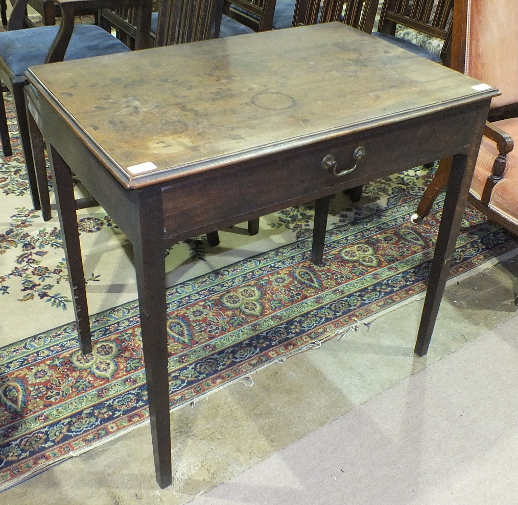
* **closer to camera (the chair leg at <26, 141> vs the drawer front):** the drawer front
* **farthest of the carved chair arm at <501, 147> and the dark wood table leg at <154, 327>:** the carved chair arm
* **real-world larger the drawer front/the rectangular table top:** the rectangular table top
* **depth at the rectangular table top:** 6.2 ft
